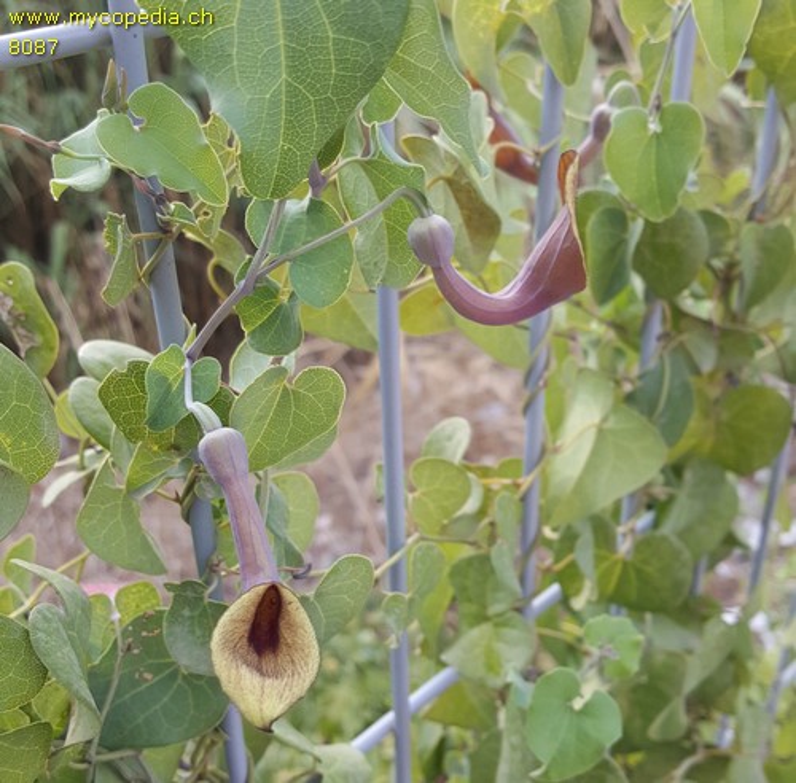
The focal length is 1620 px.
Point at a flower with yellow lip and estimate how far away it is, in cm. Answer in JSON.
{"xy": [265, 653], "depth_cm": 24.5}
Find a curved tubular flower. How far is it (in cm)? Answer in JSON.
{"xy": [534, 276], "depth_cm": 27.0}
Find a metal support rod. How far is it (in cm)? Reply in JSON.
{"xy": [538, 328], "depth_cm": 36.6}
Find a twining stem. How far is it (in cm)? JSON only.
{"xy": [290, 255], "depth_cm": 26.8}
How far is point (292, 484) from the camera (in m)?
0.352
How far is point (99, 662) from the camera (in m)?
0.296
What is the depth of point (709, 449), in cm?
42.8
